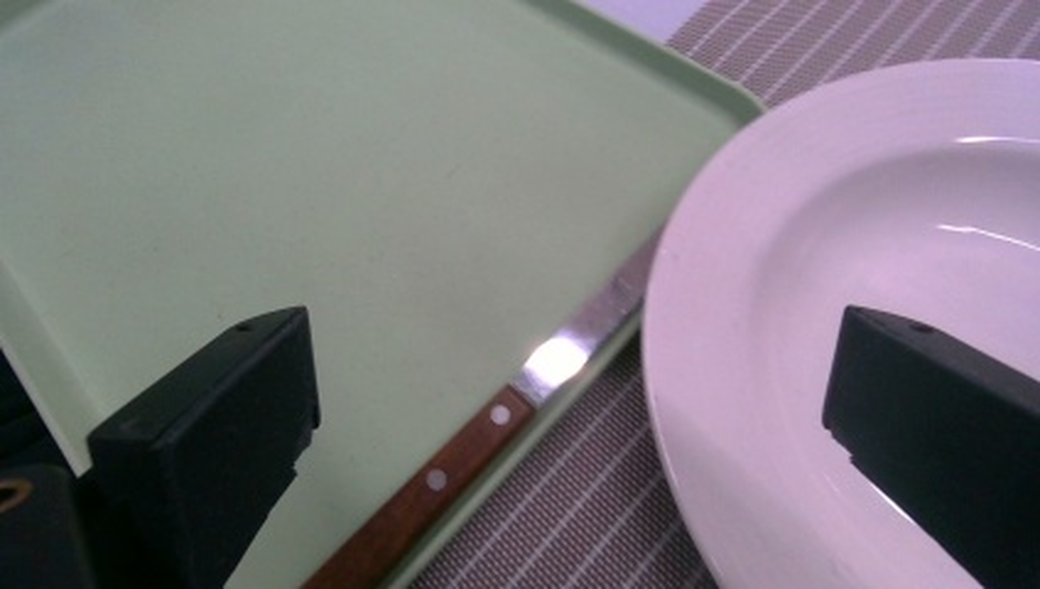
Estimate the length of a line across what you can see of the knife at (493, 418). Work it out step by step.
Actual span ≈ 1.4 cm
Edge pixels: (482, 407), (513, 438)
Apparent span = sqrt((513 - 482)^2 + (438 - 407)^2) = 44 px
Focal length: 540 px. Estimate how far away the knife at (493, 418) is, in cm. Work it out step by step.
Distance from the camera = focal length * actual span / apparent span = 540 * 1.4 / 44 = 17.2 cm
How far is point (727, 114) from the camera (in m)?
0.22
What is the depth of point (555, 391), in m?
0.18
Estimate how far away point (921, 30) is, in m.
0.23
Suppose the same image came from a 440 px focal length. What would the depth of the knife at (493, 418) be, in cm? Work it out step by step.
Distance from the camera = focal length * actual span / apparent span = 440 * 1.4 / 44 = 14.0 cm
